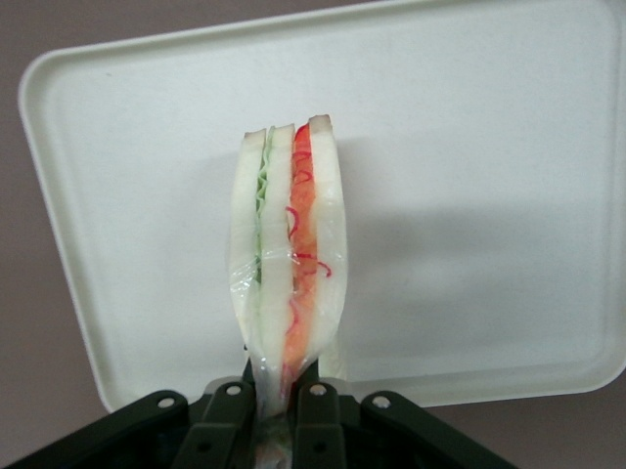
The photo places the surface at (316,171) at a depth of 16.1 cm.
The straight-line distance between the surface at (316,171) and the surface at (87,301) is 21.2 cm.
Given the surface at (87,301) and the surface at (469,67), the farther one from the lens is the surface at (87,301).
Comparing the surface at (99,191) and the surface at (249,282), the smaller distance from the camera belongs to the surface at (249,282).
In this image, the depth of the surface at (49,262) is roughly 27.1 cm.
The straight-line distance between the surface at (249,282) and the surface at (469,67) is 19.1 cm.
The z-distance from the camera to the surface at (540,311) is 26.3 cm.
